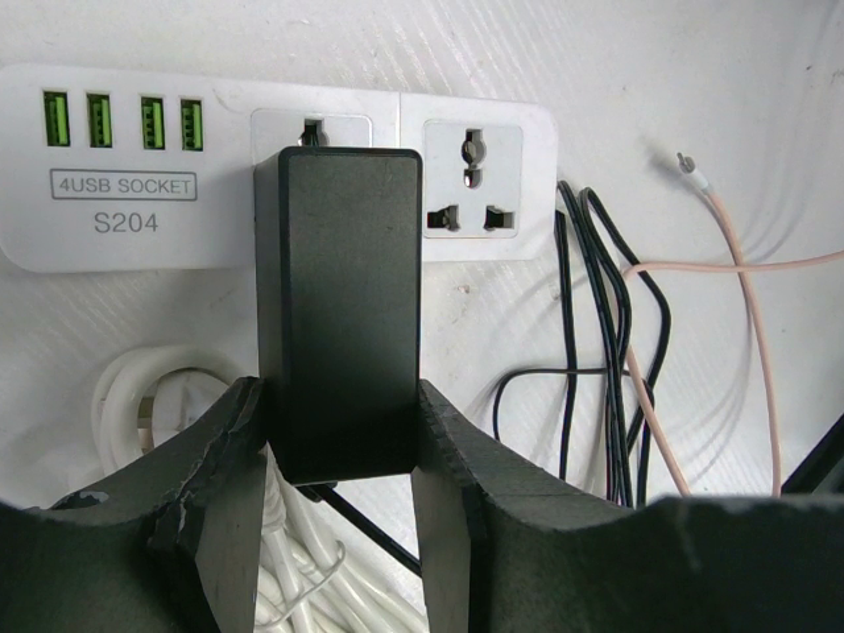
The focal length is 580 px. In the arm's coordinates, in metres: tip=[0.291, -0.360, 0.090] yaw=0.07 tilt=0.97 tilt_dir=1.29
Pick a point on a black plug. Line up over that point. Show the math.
Black plug: pixel (338, 303)
Going straight down, the gripper lands at: (350, 383)
Offset right in the picture ≈ -0.013 m
Offset up in the picture ≈ 0.020 m
Picture right, in the arm's axes = (cos(yaw), sin(yaw)) = (cos(0.07), sin(0.07)) = (0.998, 0.070)
Picture up, in the arm's axes = (-sin(yaw), cos(yaw)) = (-0.070, 0.998)
Move = offset right × picture right + offset up × picture up = -0.013 × (0.998, 0.070) + 0.020 × (-0.070, 0.998) = (-0.014, 0.019) m
New position = tip + move = (0.291, -0.360) + (-0.014, 0.019) = (0.277, -0.341) m
Length of the move = √((-0.014)² + 0.019²) = 0.024 m
Lined up already (within 0.02 m)? 0.024 ≥ 0.02, so no
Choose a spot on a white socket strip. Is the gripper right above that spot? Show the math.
White socket strip: pixel (111, 198)
Going straight down, the gripper lands at: (350, 383)
Offset right in the picture ≈ -0.056 m
Offset up in the picture ≈ 0.049 m
Picture right, in the arm's axes = (cos(yaw), sin(yaw)) = (cos(0.07), sin(0.07)) = (0.998, 0.070)
Picture up, in the arm's axes = (-sin(yaw), cos(yaw)) = (-0.070, 0.998)
Move = offset right × picture right + offset up × picture up = -0.056 × (0.998, 0.070) + 0.049 × (-0.070, 0.998) = (-0.059, 0.045) m
New position = tip + move = (0.291, -0.360) + (-0.059, 0.045) = (0.232, -0.315) m
Length of the move = √((-0.059)² + 0.045²) = 0.074 m
Lined up (within 0.02 m)? 0.074 ≥ 0.02, so no
